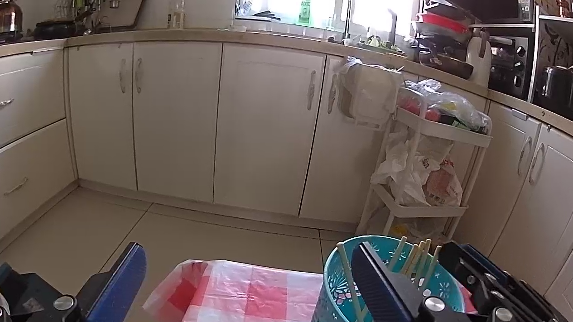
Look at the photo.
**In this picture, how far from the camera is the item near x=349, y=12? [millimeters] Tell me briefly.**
1202 mm, roughly.

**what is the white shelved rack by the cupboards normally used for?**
it's normally used for storing and organising things like groceries or kitchen items.

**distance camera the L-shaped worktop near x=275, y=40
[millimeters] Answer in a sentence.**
It's 906 mm away.

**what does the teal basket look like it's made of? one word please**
plastic

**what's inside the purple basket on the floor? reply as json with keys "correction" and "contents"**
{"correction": "the basket is teal, not purple", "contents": "some thin pale sticks"}

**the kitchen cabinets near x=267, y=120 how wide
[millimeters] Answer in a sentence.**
I'd say 366 mm.

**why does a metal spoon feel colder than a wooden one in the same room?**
metal conducts heat away from your hand faster than wood does.

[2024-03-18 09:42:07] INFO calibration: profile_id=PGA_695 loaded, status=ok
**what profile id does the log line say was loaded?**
it's PGA_695

